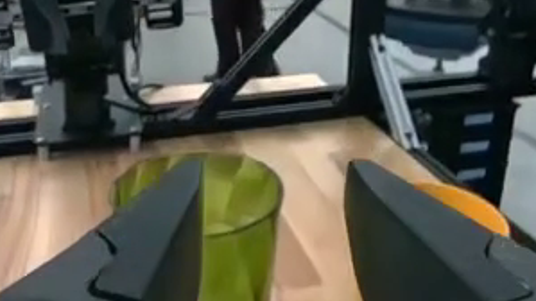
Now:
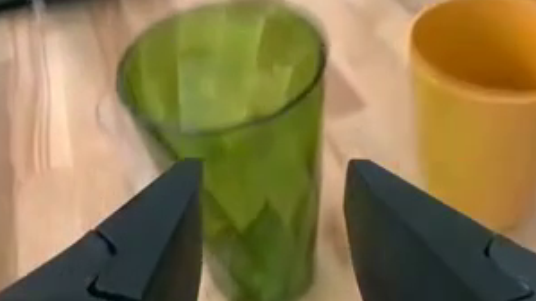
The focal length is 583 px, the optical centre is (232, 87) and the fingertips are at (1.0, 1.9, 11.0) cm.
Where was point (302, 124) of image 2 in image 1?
[252, 253]
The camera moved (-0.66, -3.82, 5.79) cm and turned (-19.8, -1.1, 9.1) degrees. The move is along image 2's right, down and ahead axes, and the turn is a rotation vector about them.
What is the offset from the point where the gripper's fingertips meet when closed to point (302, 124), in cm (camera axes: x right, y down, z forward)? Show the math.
Match in image 1: (252, 253)
Lens distortion: small
Corrected for the turn = (252, 253) rotated by (19.8, 1.1, -9.1) degrees = (272, 42)
Shift in y = 42 - 124 = -82 px
Pixels from centre = 42 - 87 = -45 px
Depth = (focal length · move down - pixels from centre · move ahead) / shift = (583 · (-3.82) - (-45) · 5.79) / (-82) = (-2227.06 - (-260.55)) / (-82) = -1966.51 / (-82) = 24.0 cm
Right of the camera = (x - centre x) · depth / focal length = (302 - 232) · 24.0 / 583 = 2.9 cm
Down from the camera = (y - centre y) · depth / focal length = (124 - 87) · 24.0 / 583 = 1.5 cm
From the fingertips = (right, down, depth) - fingertips = (2.9, 1.5, 24.0) - (1.0, 1.9, 11.0) = (1.9, -0.4, 13.0) cm
Is that point where the fingertips would close? no
